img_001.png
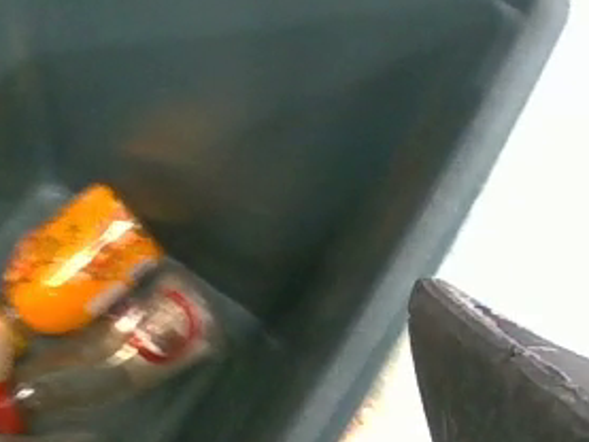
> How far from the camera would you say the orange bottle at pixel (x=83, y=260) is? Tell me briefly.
48.8 centimeters, roughly.
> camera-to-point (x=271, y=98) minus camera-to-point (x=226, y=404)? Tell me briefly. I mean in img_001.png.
Estimated -13.3 centimeters.
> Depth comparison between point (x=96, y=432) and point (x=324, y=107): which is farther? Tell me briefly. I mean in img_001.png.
Point (x=96, y=432) sits farther back.
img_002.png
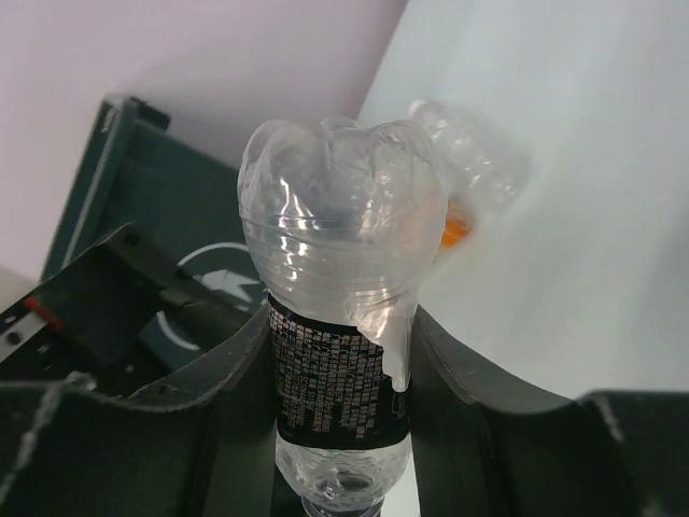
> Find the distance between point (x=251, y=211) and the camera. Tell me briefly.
11.3 centimeters, roughly.
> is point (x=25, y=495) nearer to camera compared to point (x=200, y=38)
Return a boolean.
true
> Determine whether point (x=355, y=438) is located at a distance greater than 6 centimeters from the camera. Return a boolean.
true
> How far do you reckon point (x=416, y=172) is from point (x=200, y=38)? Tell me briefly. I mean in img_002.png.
Best guess: 61.7 centimeters.
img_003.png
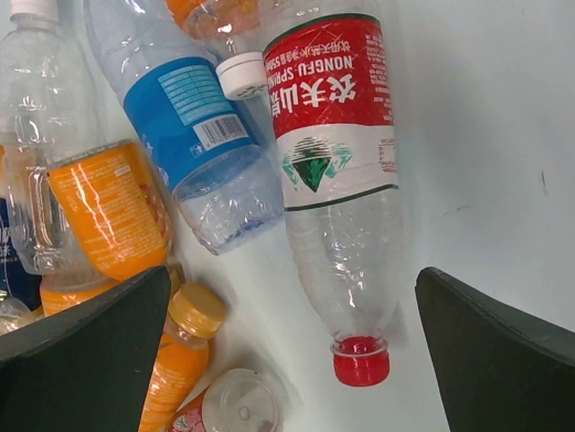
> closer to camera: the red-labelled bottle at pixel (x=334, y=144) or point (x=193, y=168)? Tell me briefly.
Pretty sure it's the red-labelled bottle at pixel (x=334, y=144).
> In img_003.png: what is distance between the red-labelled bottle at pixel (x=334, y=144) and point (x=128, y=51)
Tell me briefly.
14.1 centimeters
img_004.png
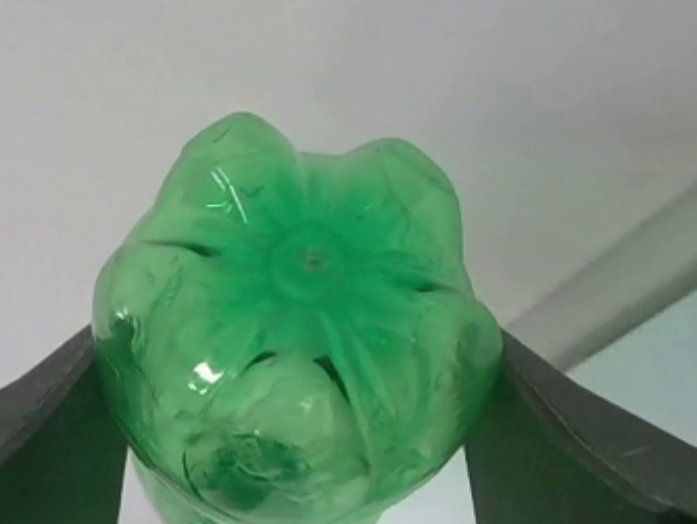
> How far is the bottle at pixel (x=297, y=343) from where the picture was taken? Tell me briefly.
It's roughly 11.1 centimeters from the lens.
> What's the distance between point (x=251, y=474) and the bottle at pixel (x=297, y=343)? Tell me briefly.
Just about 1.8 centimeters.
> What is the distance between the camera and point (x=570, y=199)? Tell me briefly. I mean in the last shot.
The depth is 25.4 centimeters.
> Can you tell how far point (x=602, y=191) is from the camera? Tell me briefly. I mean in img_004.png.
Looks like 25.1 centimeters.
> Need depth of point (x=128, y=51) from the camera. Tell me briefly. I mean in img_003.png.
Somewhere near 25.4 centimeters.
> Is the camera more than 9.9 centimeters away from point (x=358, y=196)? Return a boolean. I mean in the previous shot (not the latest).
true
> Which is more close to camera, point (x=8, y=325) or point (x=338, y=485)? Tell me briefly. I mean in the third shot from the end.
I'd say point (x=338, y=485).
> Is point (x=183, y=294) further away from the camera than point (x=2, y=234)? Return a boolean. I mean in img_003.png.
false
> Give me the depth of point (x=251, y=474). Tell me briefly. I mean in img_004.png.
Somewhere near 10.6 centimeters.
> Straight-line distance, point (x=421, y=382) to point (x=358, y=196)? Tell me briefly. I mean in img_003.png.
Around 13.5 centimeters.
